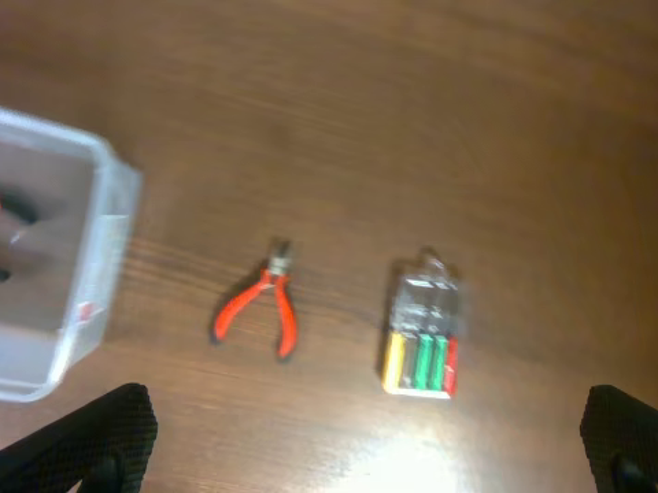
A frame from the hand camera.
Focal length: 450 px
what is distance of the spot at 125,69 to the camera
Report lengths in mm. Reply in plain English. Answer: Relative to the camera, the spot at 125,69 sits at a depth of 400 millimetres.
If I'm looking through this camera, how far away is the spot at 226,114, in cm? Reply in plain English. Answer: The spot at 226,114 sits 40.8 centimetres from the camera.
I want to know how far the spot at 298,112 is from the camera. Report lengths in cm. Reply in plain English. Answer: The range from the camera to the spot at 298,112 is 41.3 centimetres.
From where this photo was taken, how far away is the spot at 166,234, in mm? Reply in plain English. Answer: The spot at 166,234 lies at roughly 409 millimetres from the camera.
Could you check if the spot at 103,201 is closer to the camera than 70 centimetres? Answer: Yes
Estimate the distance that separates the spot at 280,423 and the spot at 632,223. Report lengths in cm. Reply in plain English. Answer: A string stretched from the spot at 280,423 to the spot at 632,223 would measure 41.6 centimetres.
